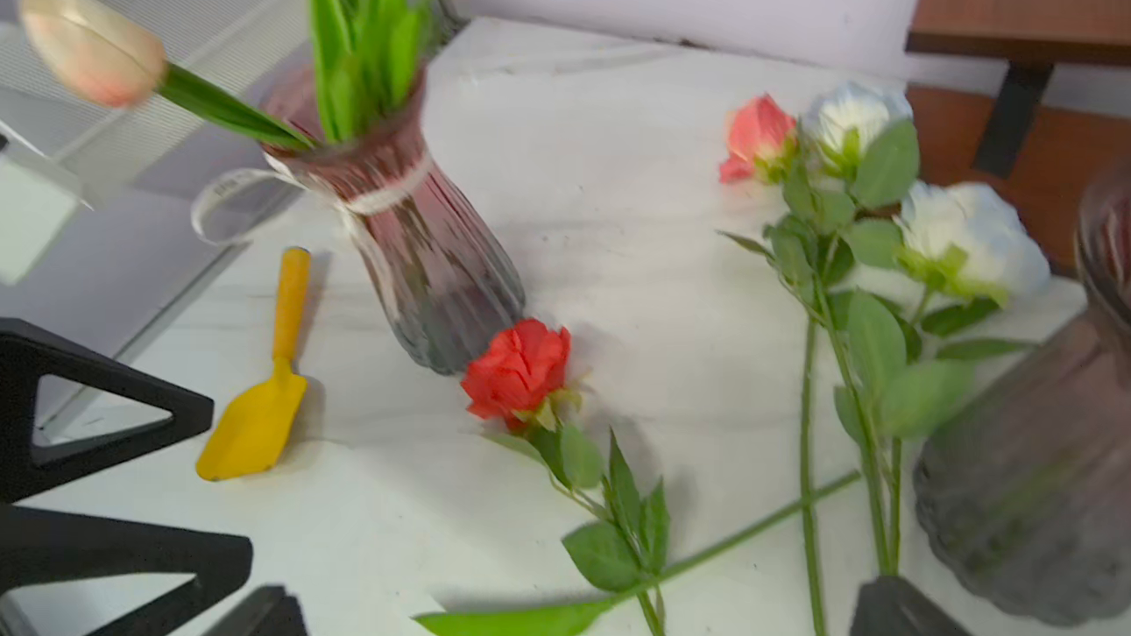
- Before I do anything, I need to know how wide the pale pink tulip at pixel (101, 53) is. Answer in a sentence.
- The width across the pale pink tulip at pixel (101, 53) works out to 3.3 centimetres.
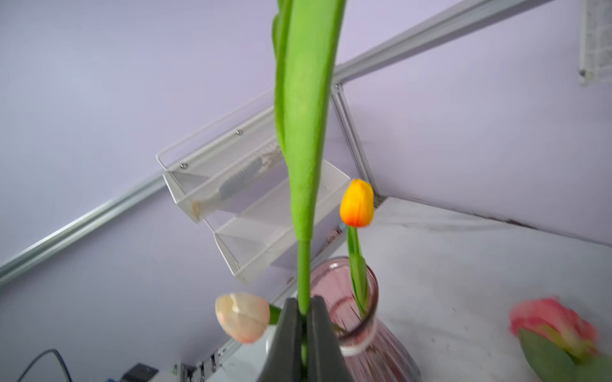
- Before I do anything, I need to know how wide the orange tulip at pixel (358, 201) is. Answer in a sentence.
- The width across the orange tulip at pixel (358, 201) works out to 3.0 centimetres.
